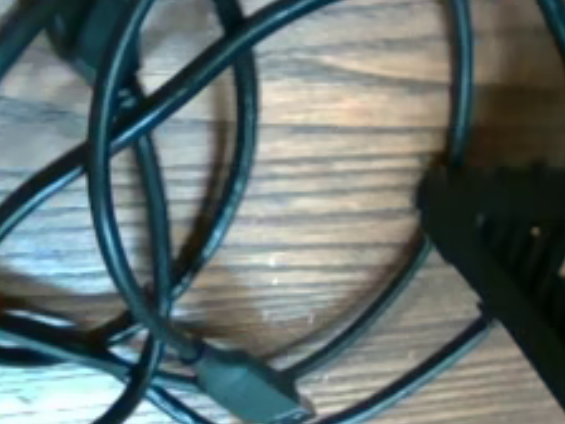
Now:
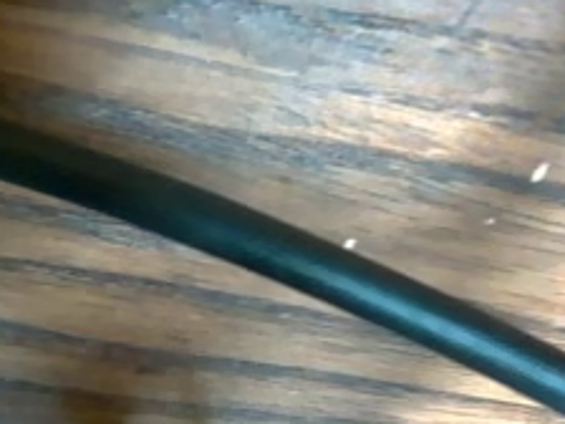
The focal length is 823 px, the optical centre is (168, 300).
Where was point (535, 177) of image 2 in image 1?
out of view
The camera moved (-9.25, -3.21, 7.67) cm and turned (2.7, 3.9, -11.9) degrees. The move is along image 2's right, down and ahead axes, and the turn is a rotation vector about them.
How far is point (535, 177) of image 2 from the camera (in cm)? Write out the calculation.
Match in image 1: out of view, so can't triangulate
Depth by eye ≈ 7.8 cm
